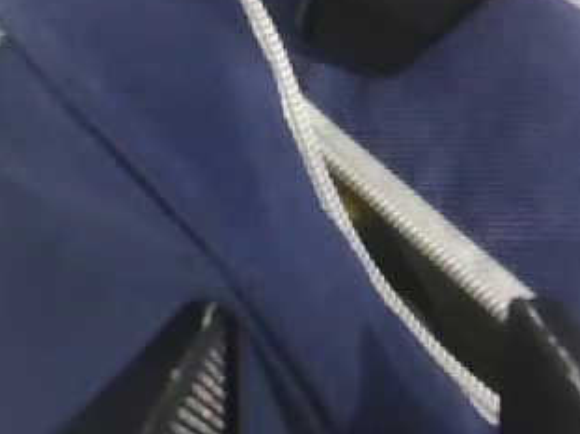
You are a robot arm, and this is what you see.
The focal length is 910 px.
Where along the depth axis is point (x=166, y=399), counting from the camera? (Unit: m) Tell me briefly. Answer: The estimated depth of point (x=166, y=399) from the camera is 0.093 m.
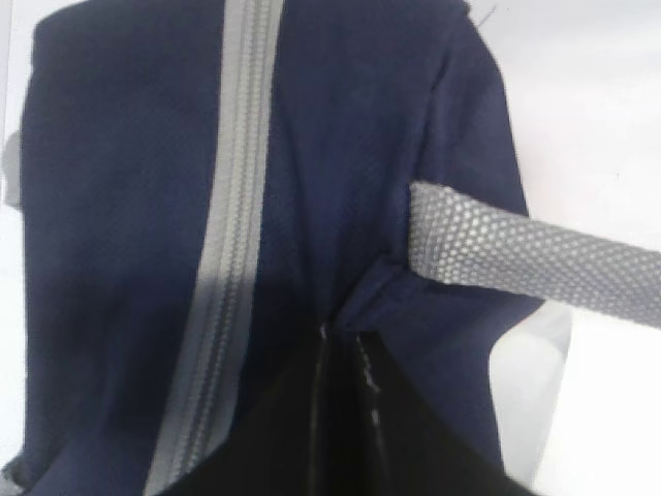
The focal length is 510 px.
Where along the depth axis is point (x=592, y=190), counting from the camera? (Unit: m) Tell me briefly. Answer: The estimated depth of point (x=592, y=190) from the camera is 0.272 m.
